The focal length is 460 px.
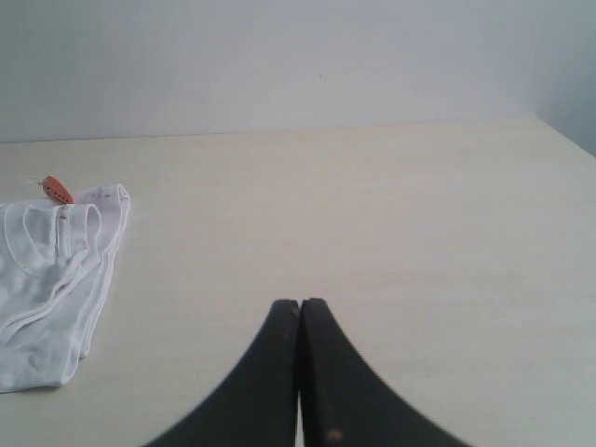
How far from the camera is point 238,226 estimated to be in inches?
18.27

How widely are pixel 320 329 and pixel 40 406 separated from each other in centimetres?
28.2

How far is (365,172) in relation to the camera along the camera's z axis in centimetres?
55.7

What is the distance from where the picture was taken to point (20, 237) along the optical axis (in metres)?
0.421

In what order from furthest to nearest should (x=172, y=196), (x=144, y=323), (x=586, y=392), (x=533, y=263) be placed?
1. (x=172, y=196)
2. (x=533, y=263)
3. (x=144, y=323)
4. (x=586, y=392)

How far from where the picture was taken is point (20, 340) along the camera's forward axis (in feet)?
1.098

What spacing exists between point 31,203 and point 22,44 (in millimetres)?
233

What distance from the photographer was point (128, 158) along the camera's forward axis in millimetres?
593

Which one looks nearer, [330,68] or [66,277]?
[66,277]

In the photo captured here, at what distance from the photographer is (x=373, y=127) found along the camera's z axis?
0.674 m

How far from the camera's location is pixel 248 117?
656 mm

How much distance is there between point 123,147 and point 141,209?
17.0 cm

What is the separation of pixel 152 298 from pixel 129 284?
2.9 centimetres

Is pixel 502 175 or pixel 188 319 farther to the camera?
pixel 502 175

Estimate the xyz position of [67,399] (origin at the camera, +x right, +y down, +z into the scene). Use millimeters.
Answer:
(-149, 126, 302)

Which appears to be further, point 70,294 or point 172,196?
point 172,196

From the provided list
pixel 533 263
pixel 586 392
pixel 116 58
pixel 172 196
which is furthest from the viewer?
pixel 116 58

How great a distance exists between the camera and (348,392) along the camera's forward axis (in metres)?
0.075

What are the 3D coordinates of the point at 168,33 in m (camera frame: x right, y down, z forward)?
(-0.160, -0.214, 0.574)

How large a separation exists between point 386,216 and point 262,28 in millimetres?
289

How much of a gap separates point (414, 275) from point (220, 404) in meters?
0.352

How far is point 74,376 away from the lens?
0.317 metres

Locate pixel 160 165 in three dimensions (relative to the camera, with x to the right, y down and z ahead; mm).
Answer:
(-171, -52, 577)
